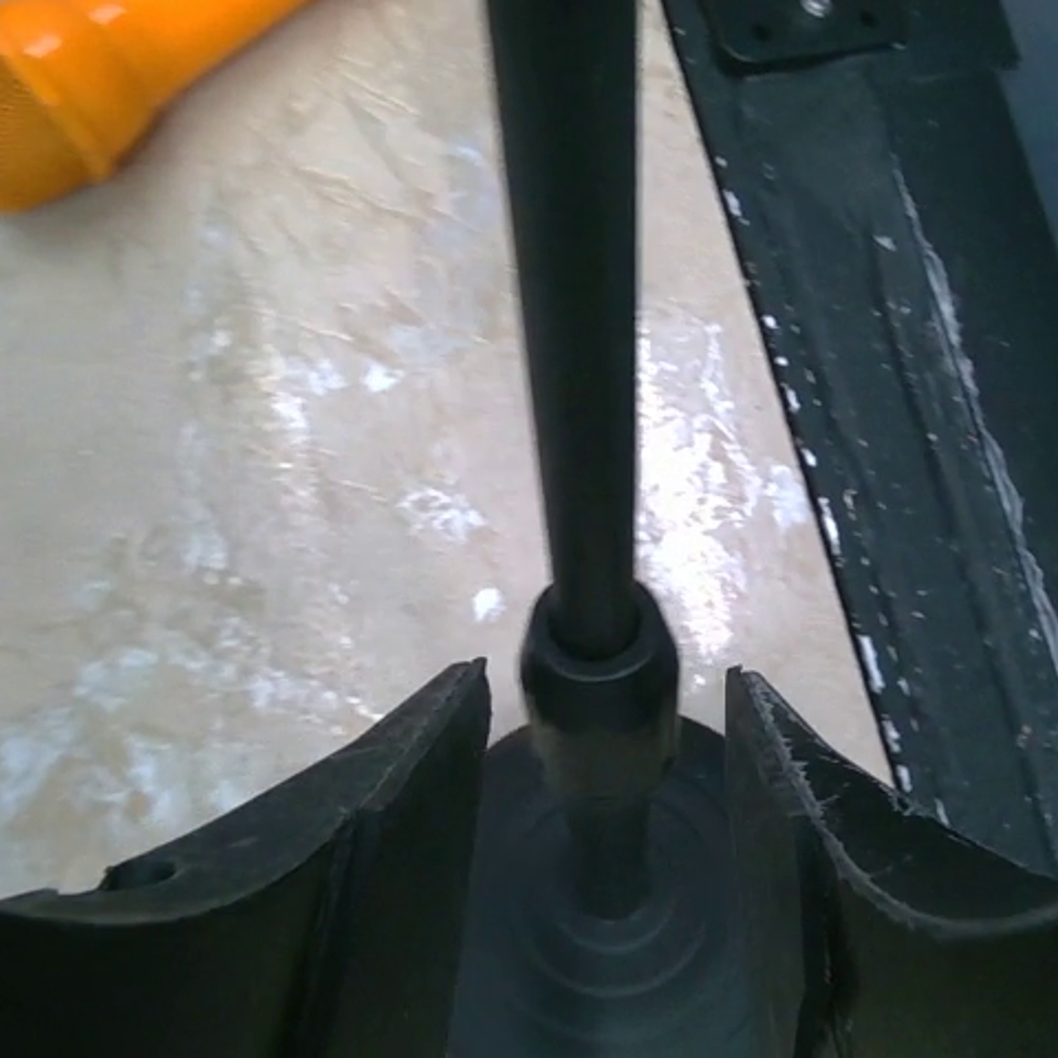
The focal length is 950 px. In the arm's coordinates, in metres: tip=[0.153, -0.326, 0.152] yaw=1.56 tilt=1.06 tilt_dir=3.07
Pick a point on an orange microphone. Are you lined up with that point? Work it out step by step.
Orange microphone: at (27, 93)
Spot straight below the gripper: (605, 692)
Offset right in the picture ≈ -0.147 m
Offset up in the picture ≈ 0.157 m
Picture right, in the arm's axes = (cos(yaw), sin(yaw)) = (cos(1.56), sin(1.56)) = (0.011, 1.000)
Picture up, in the arm's axes = (-sin(yaw), cos(yaw)) = (-1.000, 0.011)
Move = offset right × picture right + offset up × picture up = -0.147 × (0.011, 1.000) + 0.157 × (-1.000, 0.011) = (-0.159, -0.145) m
New position = tip + move = (0.153, -0.326) + (-0.159, -0.145) = (-0.006, -0.471) m
Distance to move = √((-0.159)² + (-0.145)²) = 0.215 m
Lined up (within 0.02 m)? 0.215 ≥ 0.02, so no
